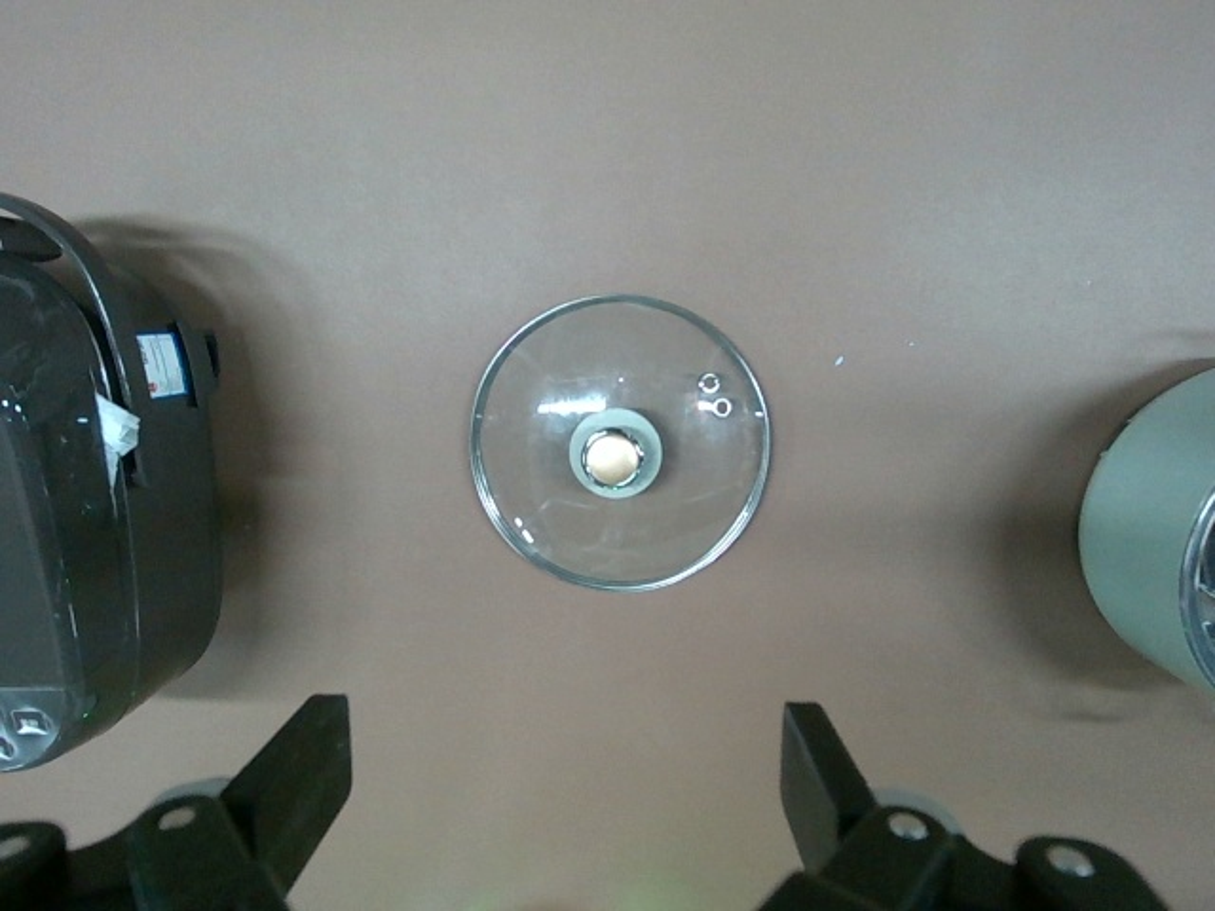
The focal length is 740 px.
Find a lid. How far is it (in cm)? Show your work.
Position in the image: (621, 431)
Edge pixels: (471, 443), (769, 443)
Span in pixels = 769 − 471 = 298 px
True span ≈ 24.0 cm
Distance = focal length × true span / span in pixels = 740 × 24.0 / 298 = 59.6 cm
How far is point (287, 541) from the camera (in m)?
0.633
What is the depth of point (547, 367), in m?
0.586
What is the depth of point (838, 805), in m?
0.115
